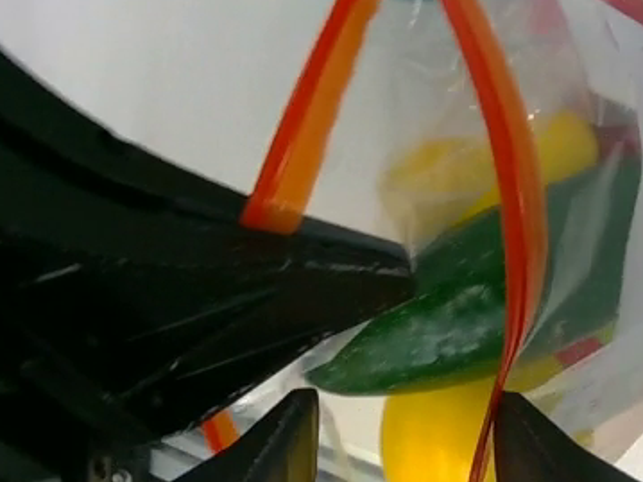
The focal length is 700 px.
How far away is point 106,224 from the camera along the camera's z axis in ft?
0.495

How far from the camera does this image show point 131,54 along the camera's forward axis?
0.523 m

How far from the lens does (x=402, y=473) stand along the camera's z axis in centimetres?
24.0

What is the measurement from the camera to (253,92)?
18.25 inches

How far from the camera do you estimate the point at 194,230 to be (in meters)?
0.164

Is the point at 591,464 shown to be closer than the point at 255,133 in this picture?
Yes

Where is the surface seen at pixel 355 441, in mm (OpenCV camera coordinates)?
(21, 127, 436)

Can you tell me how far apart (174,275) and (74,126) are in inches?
1.51

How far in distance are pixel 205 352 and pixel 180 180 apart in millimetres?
45

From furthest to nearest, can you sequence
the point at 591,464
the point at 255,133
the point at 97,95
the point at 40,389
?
the point at 97,95 > the point at 255,133 > the point at 40,389 > the point at 591,464

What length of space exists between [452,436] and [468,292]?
55mm

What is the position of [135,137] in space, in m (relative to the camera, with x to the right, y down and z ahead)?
(-0.130, -0.072, 0.526)

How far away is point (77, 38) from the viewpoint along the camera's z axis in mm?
553

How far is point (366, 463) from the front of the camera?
1.419 ft

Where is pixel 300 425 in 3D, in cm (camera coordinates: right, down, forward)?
(-0.4, 3.3, 12.3)

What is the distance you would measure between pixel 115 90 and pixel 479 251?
1.304 feet

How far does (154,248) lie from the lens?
0.155m

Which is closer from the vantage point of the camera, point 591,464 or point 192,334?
point 591,464

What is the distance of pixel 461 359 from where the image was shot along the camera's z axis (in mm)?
204

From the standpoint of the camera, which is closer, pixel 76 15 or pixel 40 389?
pixel 40 389

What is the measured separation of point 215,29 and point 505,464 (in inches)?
16.02

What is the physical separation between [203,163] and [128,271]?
0.346 meters

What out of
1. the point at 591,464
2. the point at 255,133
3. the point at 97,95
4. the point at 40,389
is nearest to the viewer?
the point at 591,464
